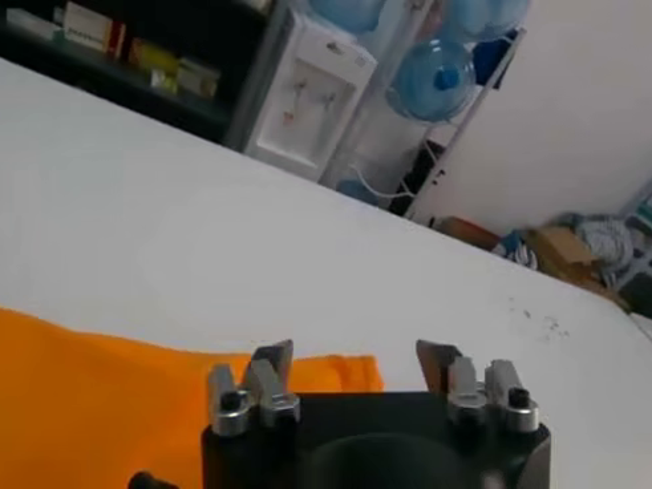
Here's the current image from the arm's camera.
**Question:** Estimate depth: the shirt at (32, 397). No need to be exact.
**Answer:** 0.2 m

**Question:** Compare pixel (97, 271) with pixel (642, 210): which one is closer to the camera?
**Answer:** Pixel (97, 271)

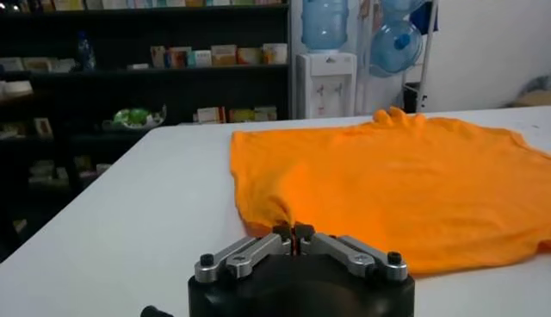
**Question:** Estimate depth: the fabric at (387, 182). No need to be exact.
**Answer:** 0.4 m

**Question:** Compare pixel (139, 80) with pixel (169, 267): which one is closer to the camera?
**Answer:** Pixel (169, 267)

